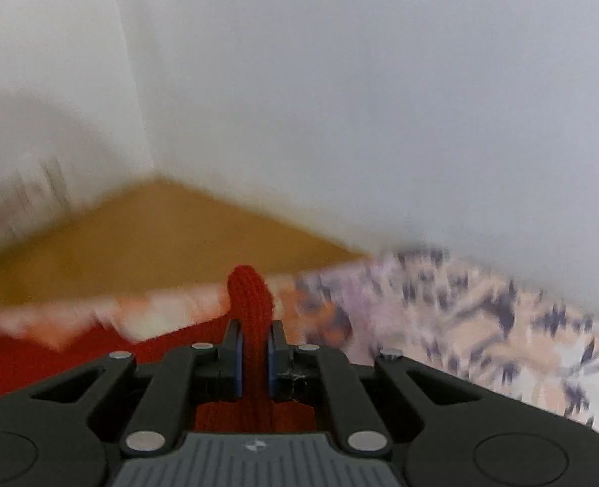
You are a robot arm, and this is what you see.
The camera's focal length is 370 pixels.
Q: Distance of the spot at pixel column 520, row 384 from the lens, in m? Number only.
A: 0.173
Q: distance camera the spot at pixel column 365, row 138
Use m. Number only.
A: 0.278
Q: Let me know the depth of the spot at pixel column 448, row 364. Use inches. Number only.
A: 7.7
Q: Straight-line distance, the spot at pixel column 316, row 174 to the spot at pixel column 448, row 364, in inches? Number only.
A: 7.9
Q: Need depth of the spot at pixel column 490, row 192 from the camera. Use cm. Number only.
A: 22.5
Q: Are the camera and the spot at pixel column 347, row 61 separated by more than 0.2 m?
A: yes
